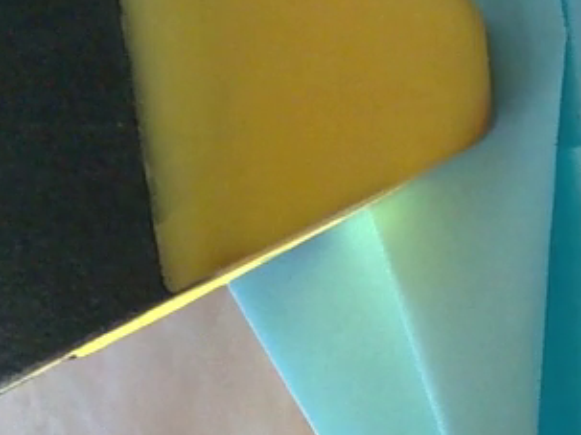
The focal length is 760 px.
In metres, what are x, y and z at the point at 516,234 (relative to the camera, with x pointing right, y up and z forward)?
(0.025, -0.002, 0.082)

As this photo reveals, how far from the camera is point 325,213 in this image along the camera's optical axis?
68 millimetres

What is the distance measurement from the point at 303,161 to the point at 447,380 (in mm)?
35

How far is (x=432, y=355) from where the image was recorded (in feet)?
0.29

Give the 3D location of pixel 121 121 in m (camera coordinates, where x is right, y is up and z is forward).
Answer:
(-0.013, 0.007, 0.063)

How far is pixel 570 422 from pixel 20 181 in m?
0.06

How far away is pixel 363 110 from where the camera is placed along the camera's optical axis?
7.1 cm

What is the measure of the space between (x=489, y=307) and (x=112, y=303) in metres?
0.04

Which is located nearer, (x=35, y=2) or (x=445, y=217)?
(x=35, y=2)

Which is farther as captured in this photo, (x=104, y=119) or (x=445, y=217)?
(x=445, y=217)

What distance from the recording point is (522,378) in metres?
0.08

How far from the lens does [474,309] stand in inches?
3.24

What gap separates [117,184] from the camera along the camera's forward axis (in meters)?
0.06

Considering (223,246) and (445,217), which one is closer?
(223,246)

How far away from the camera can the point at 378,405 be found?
0.10 metres

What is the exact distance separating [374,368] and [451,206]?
29 millimetres

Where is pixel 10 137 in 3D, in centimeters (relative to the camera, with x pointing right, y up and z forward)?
(-2.2, 0.6, 6.3)

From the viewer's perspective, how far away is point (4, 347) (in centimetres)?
6.5

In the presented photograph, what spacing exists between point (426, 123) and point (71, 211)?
0.03 m

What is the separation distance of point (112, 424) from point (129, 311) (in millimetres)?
142

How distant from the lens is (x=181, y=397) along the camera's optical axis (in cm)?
16.3
